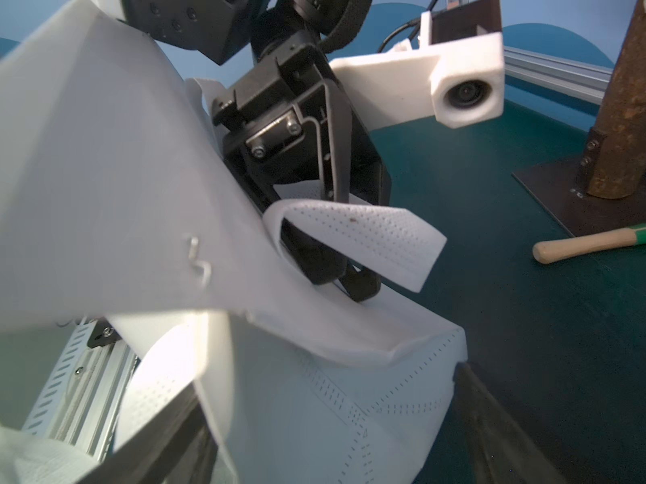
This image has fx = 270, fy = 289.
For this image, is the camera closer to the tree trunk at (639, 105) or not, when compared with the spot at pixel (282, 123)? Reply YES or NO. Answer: NO
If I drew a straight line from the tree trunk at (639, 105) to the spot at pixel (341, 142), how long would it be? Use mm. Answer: approx. 326 millimetres
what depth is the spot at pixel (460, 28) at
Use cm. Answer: approx. 13.3 centimetres
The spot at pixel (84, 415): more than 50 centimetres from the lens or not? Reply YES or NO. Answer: NO
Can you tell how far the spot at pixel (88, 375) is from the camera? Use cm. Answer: approx. 38.5 centimetres
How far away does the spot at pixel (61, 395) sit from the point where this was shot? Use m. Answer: approx. 0.378 metres
